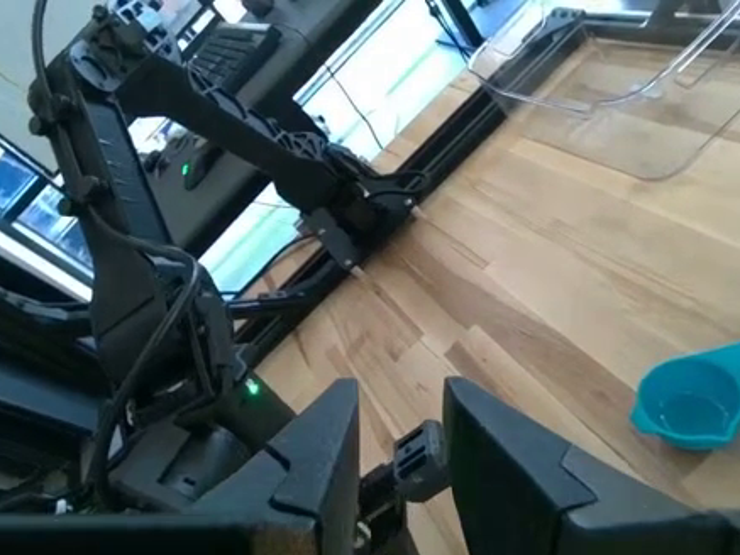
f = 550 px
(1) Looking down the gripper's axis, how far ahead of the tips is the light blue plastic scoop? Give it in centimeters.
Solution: 22.7 cm.
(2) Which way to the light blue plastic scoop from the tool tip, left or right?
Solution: Right.
